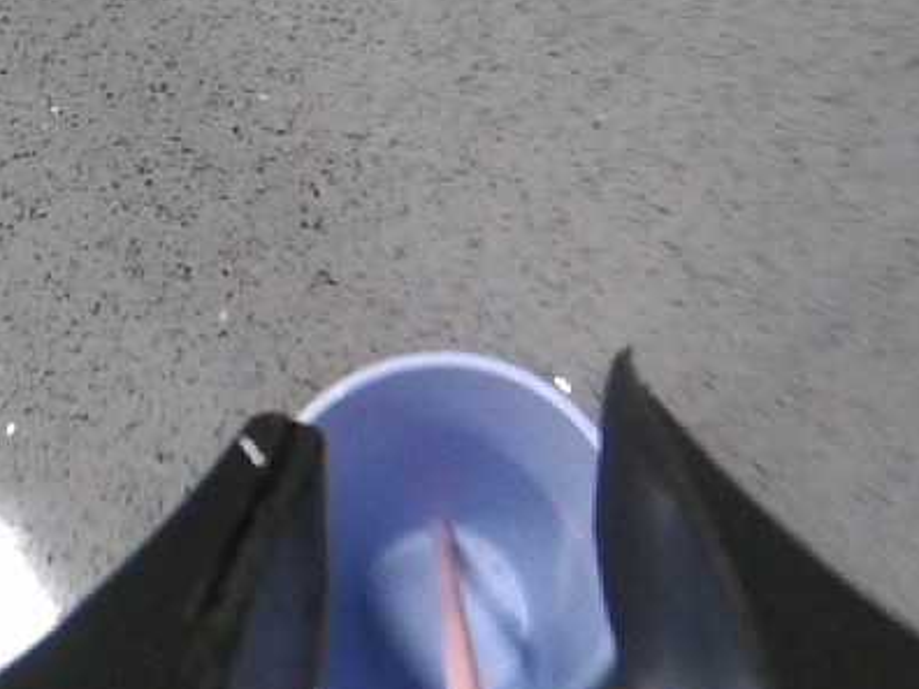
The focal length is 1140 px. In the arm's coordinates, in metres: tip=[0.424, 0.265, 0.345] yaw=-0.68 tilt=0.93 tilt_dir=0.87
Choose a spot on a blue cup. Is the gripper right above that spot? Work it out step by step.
Blue cup: at (465, 437)
Where the gripper would land: (445, 684)
Gap right in the picture ~ 0.006 m
Gap up in the picture ~ 0.059 m
Picture right, in the arm's axes = (cos(yaw), sin(yaw)) = (cos(-0.68), sin(-0.68)) = (0.778, -0.629)
Picture up, in the arm's axes = (-sin(yaw), cos(yaw)) = (0.629, 0.778)
Move = gap right * picture right + gap up * picture up = 0.006 * (0.778, -0.629) + 0.059 * (0.629, 0.778) = (0.042, 0.042) m
Goal = tip + move = (0.424, 0.265) + (0.042, 0.042) = (0.466, 0.307) m
Length of the move = sqrt(0.042**2 + 0.042**2) = 0.059 m
Lined up (within 0.02 m)? 0.059 >= 0.02, so no
